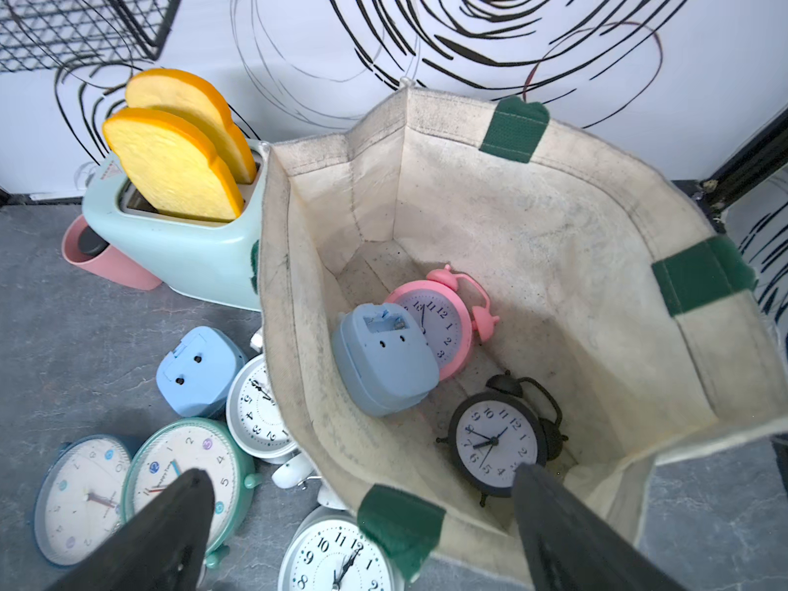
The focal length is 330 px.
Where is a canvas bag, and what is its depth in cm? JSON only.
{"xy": [469, 183], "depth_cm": 29.1}
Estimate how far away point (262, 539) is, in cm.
35.0
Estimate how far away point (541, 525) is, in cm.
8.5
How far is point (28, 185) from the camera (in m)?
0.633
